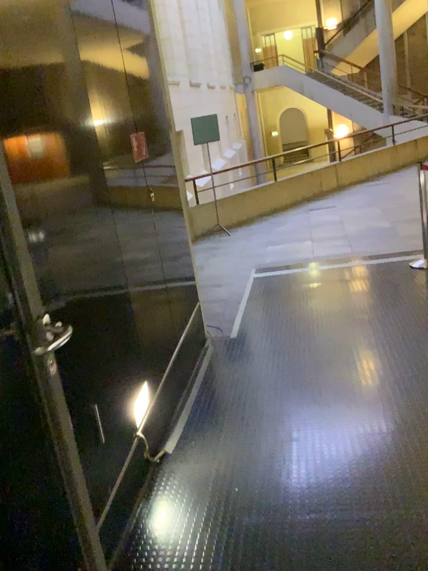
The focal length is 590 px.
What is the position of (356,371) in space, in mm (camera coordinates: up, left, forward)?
(-508, -851, 3588)

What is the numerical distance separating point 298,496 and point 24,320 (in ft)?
5.11

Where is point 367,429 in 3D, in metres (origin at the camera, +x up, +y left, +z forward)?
(-0.69, -0.74, 2.92)

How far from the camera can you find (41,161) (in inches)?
82.1

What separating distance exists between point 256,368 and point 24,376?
2.54 m

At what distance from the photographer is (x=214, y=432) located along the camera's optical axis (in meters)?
3.12

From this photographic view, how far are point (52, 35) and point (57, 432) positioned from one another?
5.14ft

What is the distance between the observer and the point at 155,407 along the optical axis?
10.6ft

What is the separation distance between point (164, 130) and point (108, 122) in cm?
105

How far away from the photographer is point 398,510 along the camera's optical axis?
231cm

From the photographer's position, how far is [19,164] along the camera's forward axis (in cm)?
199

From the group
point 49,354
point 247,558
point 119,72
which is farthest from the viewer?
point 119,72

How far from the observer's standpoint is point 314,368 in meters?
3.72

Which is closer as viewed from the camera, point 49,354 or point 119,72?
point 49,354

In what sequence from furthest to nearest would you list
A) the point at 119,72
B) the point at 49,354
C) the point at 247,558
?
the point at 119,72
the point at 247,558
the point at 49,354

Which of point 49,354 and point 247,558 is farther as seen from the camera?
point 247,558

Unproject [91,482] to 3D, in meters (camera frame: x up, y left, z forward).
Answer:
(-0.77, 0.48, 2.33)

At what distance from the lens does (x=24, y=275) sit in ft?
4.53

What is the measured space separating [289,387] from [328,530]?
4.22 feet

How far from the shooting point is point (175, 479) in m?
2.73

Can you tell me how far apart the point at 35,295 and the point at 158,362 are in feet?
6.36

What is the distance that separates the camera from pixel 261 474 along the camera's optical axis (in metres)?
2.68
